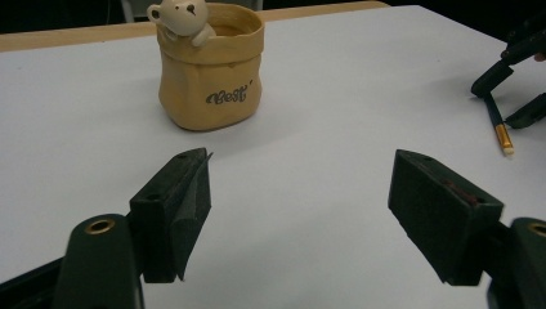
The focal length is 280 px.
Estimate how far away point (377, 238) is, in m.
0.179
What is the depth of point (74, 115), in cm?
22.8
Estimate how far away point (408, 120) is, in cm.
28.0
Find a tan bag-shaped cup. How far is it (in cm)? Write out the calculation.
Position in the image: (213, 77)
Edges: (161, 65), (260, 65)
Size in the image = 260 − 161 = 99 px
Physical size ≈ 7.4 cm
Distance from the camera = focal length × physical size / size in the image = 280 × 7.4 / 99 = 20.9 cm
